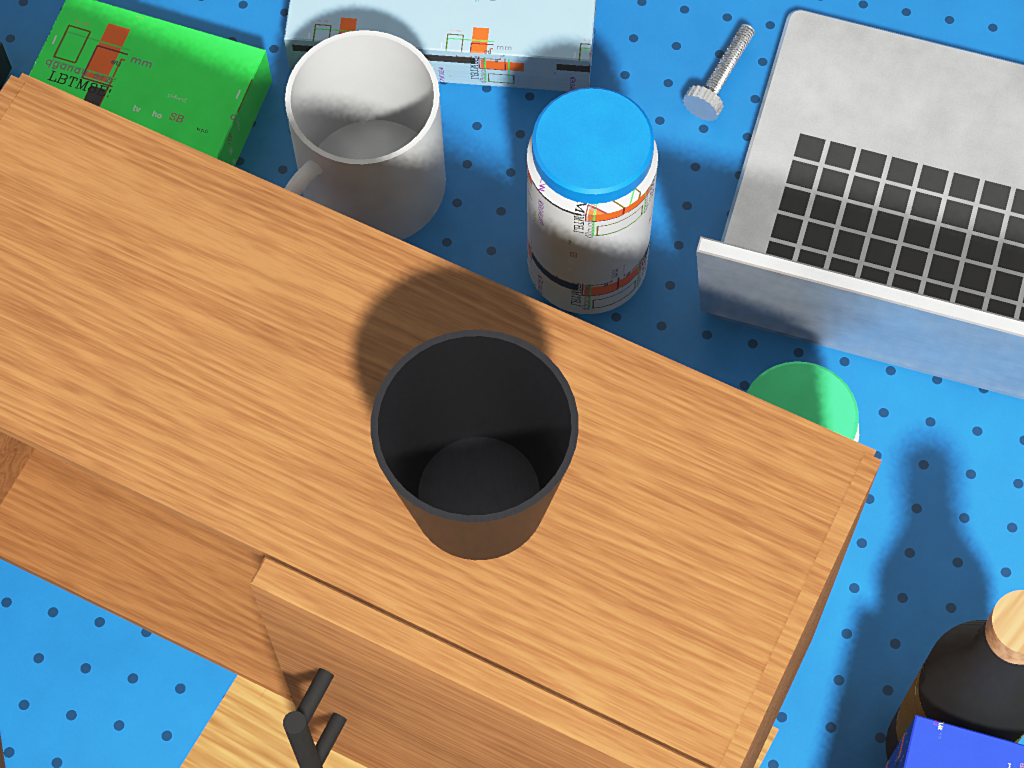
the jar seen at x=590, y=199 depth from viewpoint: 1.20 metres.
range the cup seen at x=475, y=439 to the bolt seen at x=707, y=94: 0.43 metres.
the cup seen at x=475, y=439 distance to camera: 1.00 metres.
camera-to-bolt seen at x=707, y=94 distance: 1.37 metres.
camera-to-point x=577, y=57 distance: 1.36 metres.
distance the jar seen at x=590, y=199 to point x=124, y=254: 0.27 metres.
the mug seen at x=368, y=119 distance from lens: 1.38 metres.
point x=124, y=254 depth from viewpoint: 1.05 metres.
